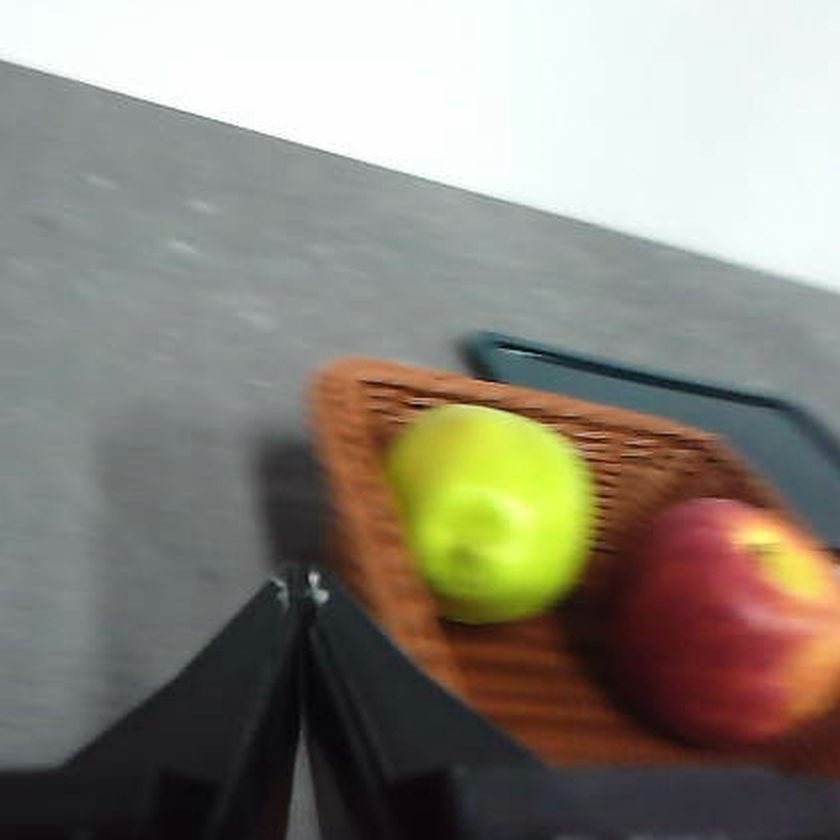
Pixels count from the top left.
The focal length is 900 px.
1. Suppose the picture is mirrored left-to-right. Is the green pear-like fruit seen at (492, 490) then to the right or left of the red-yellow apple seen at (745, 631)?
Right.
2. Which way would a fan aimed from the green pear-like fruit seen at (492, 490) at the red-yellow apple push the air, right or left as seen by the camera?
Right.
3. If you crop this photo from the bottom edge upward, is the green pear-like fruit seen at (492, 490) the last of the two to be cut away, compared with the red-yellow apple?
Yes.
